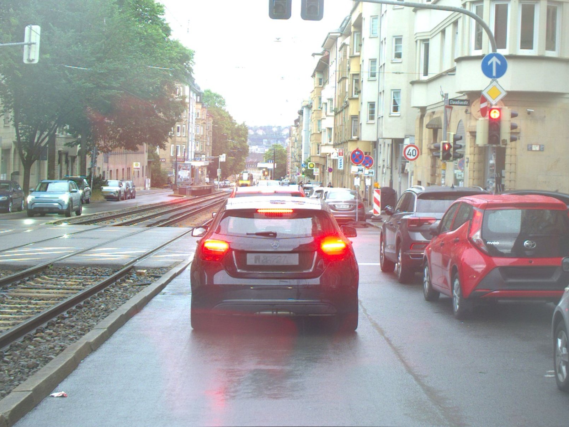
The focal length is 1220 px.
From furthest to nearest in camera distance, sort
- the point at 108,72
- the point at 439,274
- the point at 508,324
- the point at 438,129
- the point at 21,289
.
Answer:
the point at 108,72, the point at 438,129, the point at 21,289, the point at 439,274, the point at 508,324

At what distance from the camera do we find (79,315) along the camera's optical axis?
14.4 metres

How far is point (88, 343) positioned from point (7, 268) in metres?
10.4

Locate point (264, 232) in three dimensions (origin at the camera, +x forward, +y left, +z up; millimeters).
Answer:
(12383, 201, -196)

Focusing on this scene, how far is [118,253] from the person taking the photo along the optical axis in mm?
24857

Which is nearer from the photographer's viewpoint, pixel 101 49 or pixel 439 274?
pixel 439 274

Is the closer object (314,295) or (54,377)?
(54,377)

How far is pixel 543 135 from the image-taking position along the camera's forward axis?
39.1 meters

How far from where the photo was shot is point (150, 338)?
12325mm

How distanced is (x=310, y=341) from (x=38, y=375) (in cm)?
360

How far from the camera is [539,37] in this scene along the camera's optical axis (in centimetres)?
4376

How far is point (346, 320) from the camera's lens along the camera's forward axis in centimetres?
1240

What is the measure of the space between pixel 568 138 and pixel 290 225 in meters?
28.3

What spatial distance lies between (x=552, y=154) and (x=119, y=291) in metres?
24.0

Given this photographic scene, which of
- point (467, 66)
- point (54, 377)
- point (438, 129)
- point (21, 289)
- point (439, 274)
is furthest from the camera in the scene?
point (438, 129)

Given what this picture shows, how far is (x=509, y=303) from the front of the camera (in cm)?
1421

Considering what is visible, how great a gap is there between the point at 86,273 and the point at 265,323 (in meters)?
9.75

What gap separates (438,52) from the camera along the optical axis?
2143 inches

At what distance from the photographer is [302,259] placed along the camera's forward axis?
12.4 meters

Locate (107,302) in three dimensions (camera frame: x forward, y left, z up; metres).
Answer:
(16.06, 2.33, -1.17)

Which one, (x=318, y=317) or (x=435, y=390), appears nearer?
(x=435, y=390)

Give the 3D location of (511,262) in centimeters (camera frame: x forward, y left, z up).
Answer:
(1390, -259, -55)

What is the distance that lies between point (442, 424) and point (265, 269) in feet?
15.1
